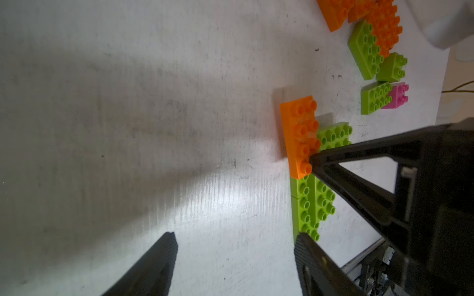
Prompt: If a marble started at the spare bricks and rolled straight toward the left edge of the photo, would it cross the photo's centre line?
Response: yes

Prompt: Between saying the spare bricks is on the photo's right and saying it is on the photo's left, which is accurate, the first or the second?
Response: the first

